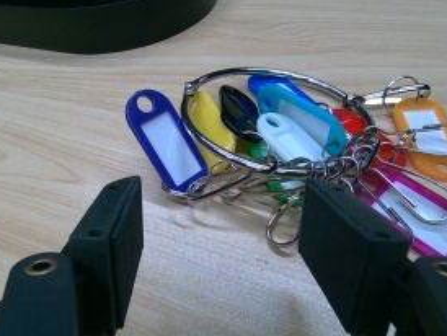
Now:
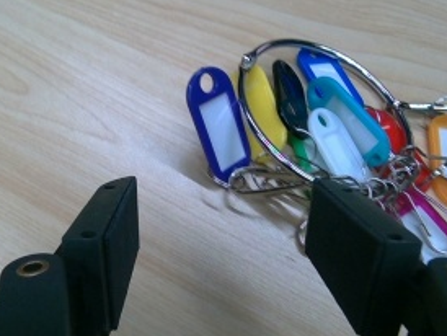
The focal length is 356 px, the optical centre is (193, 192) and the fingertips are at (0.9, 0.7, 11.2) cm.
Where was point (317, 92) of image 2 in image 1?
[266, 102]
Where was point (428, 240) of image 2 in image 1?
[415, 212]
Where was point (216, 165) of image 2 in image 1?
[170, 179]
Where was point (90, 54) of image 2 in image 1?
[60, 120]
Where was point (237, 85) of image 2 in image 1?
[180, 106]
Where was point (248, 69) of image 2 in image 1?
[192, 94]
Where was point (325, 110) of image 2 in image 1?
[274, 113]
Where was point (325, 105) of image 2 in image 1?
[275, 111]
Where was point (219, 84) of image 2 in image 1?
[157, 103]
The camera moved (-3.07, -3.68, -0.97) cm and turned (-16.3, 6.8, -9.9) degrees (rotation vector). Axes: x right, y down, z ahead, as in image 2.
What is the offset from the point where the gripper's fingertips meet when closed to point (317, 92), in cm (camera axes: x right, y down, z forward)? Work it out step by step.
Match in image 1: (266, 102)
Lens distortion: small
With the camera's turn undone = (266, 102) rotated by (16.3, -6.8, 9.9) degrees = (254, -1)
Disparity in y = -1 - 92 = -93 px
Pixels from centre = -1 - 192 = -193 px
Depth = (focal length × move down - pixels from centre × move ahead) / disparity = (356 × (-3.68) - (-193) × (-0.97)) / (-93) = (-1310.08 - 187.21) / (-93) = -1497.29 / (-93) = 16.1 cm
Right of the camera = (x - centre x) × depth / focal length = (317 - 193) × 16.1 / 356 = 5.6 cm
Down from the camera = (y - centre y) × depth / focal length = (92 - 192) × 16.1 / 356 = -4.5 cm
Offset = (right, down, depth) - fingertips = (5.6, -4.5, 16.1) - (0.9, 0.7, 11.2) = (4.7, -5.2, 4.9) cm
Would closing now pinch that exact spot? no
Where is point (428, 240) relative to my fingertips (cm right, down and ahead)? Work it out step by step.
Match in image 1: (415, 212)
Lens distortion: small
With the camera's turn undone = (415, 212) rotated by (16.3, -6.8, 9.9) degrees = (364, 145)
Disparity in y = 145 - 240 = -95 px
Pixels from centre = 145 - 192 = -47 px
Depth = (focal length × move down - pixels from centre × move ahead) / disparity = (356 × (-3.68) - (-47) × (-0.97)) / (-95) = (-1310.08 - 45.59) / (-95) = -1355.67 / (-95) = 14.3 cm
Right of the camera = (x - centre x) × depth / focal length = (428 - 193) × 14.3 / 356 = 9.4 cm
Down from the camera = (y - centre y) × depth / focal length = (240 - 192) × 14.3 / 356 = 1.9 cm
Offset = (right, down, depth) - fingertips = (9.4, 1.9, 14.3) - (0.9, 0.7, 11.2) = (8.5, 1.2, 3.1) cm
Would closing now pinch that exact spot? no
